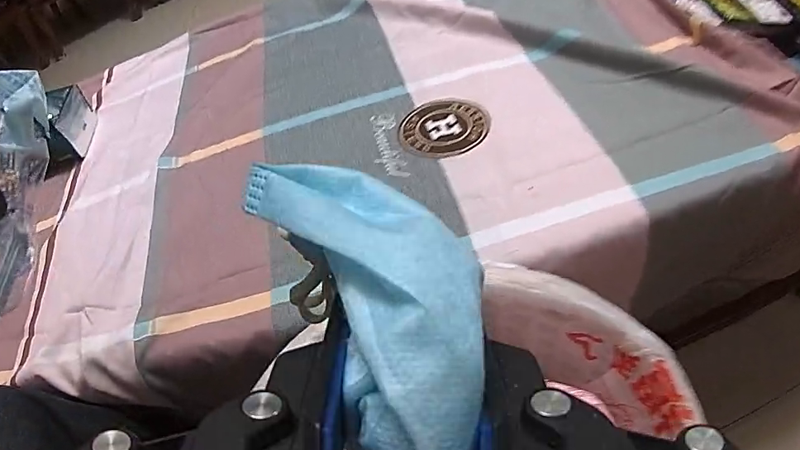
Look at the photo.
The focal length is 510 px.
I'm about to grab the round emblem located at (440,130). How wide is it? Report lengths in millimeters. 82 mm
For the log: distance between the white plastic trash bag located at (588,342) and the round emblem located at (440,130)? Report lengths in millimeters. 232 mm
What is the depth value of the white plastic trash bag located at (588,342)? Report lengths in millimeters. 309 mm
depth from camera for the light blue face mask located at (408,283)
Report lengths in millimeters. 93 mm
